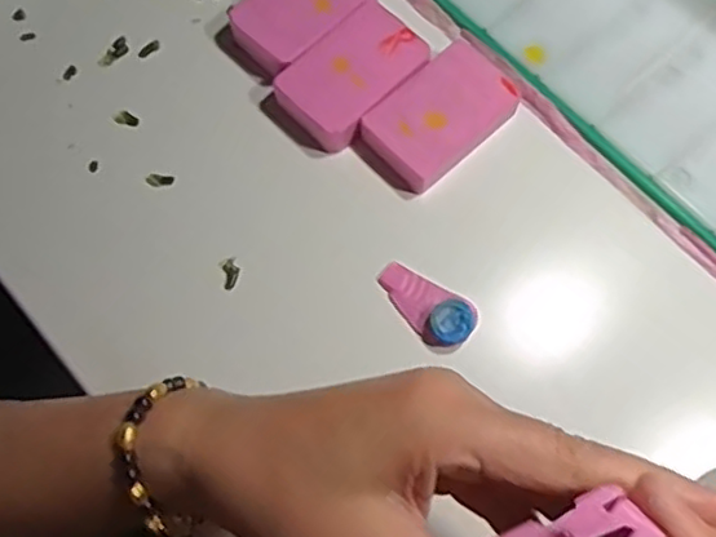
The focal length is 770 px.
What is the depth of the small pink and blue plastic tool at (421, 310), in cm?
35.3
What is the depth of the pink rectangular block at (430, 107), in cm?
37.4
